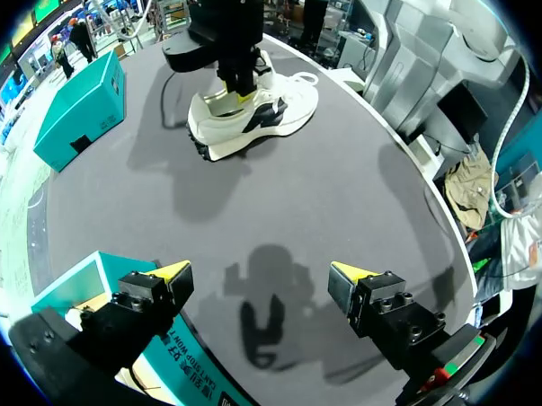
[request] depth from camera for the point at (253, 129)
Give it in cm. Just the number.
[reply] 32.3
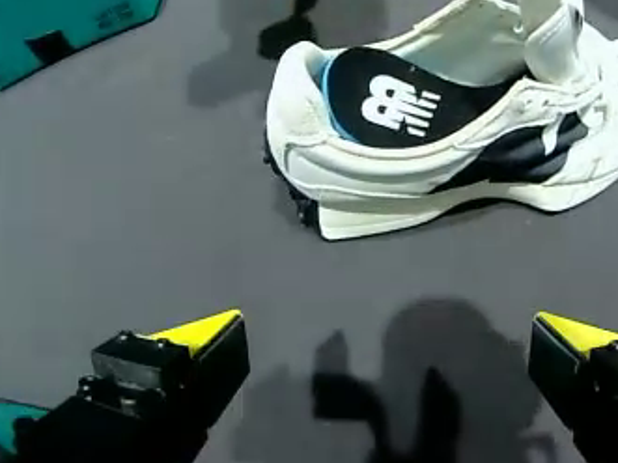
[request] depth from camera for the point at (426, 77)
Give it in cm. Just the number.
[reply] 20.5
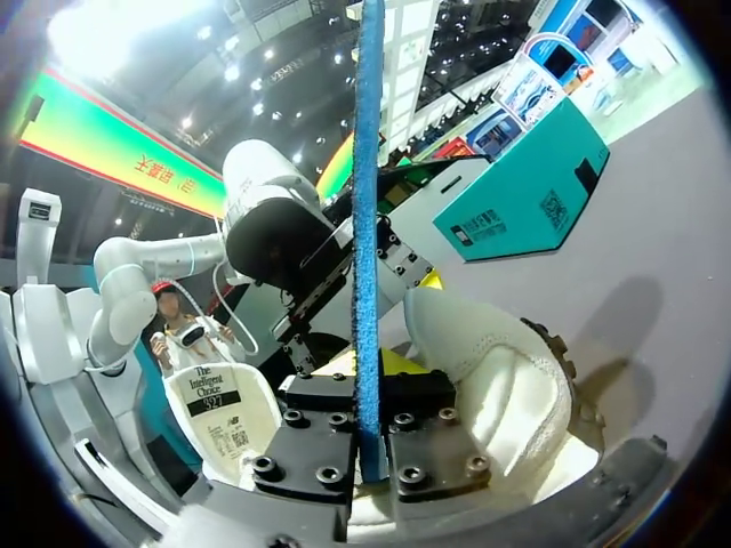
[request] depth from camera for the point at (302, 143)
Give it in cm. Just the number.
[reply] 630.3
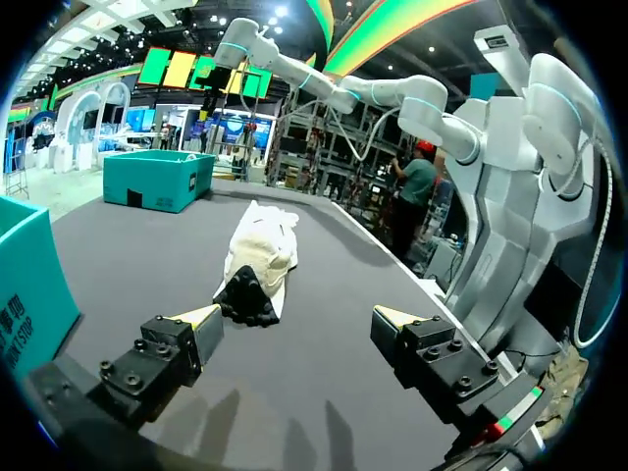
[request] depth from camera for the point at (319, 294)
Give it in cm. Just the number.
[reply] 33.6
